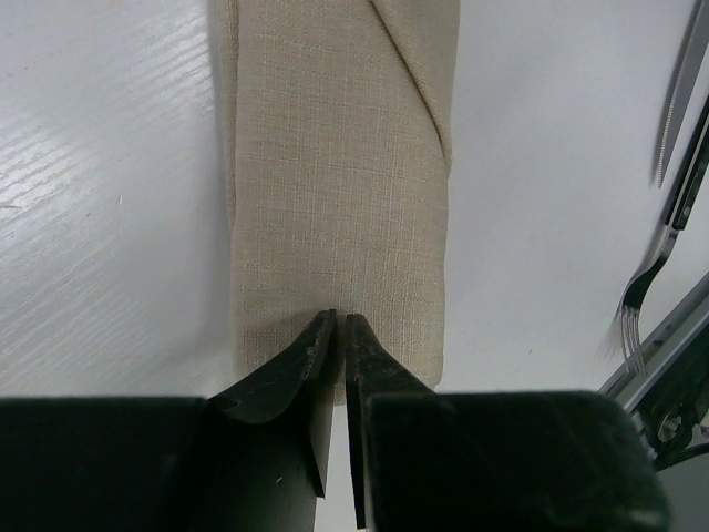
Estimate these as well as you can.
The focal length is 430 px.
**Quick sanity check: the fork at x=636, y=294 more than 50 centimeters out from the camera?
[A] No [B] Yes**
[A]

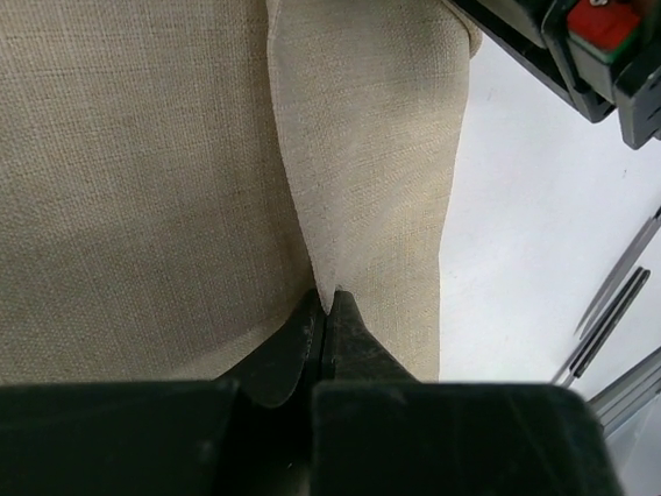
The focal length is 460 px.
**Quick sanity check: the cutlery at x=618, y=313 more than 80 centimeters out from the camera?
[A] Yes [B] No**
[B]

